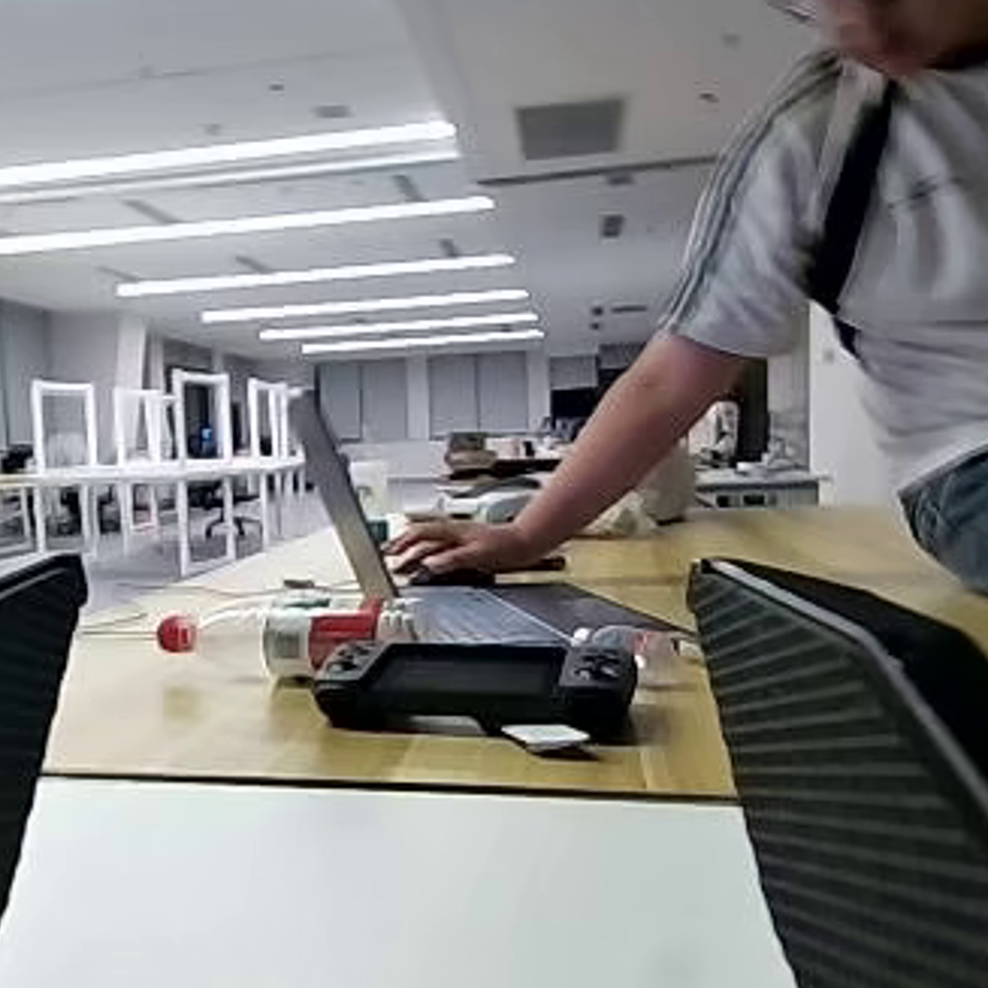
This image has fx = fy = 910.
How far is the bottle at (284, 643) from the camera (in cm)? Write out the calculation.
True span ≈ 5.6 cm
Opposite edges: (284, 602), (284, 678)
Span in pixels = 678 - 602 = 76 px
Depth = focal length × true span / span in pixels = 910 × 5.6 / 76 = 67.1 cm
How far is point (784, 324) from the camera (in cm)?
93.7
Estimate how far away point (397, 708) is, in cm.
57.0
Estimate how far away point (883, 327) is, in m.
0.905
